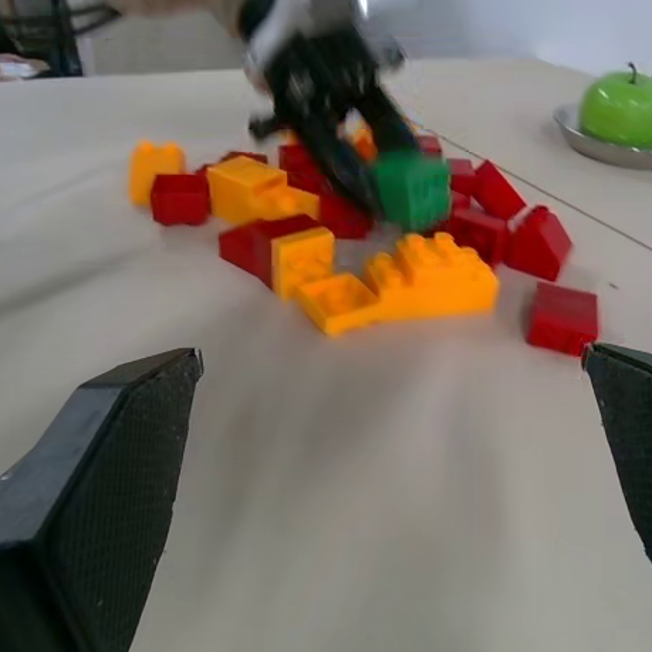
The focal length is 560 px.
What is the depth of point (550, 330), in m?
0.268
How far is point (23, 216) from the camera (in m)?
0.329
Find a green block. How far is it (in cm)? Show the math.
Location: (414, 181)
Edges: (411, 152), (411, 230)
Span in pixels = 230 - 152 = 78 px
Real span ≈ 4.2 cm
Distance = focal length × real span / span in pixels = 560 × 4.2 / 78 = 30.2 cm
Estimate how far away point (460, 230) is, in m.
0.313
